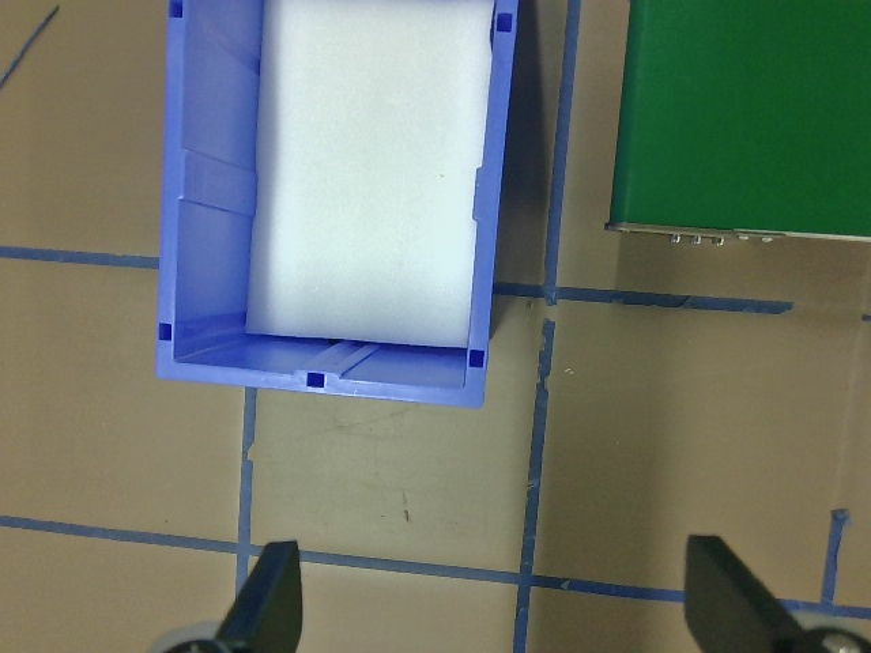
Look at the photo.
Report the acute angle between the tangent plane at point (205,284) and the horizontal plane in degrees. 87 deg
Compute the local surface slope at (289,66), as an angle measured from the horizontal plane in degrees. 2 deg
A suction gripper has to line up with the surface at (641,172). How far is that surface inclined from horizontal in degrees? 3 deg
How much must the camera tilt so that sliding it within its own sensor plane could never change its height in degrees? 8 deg
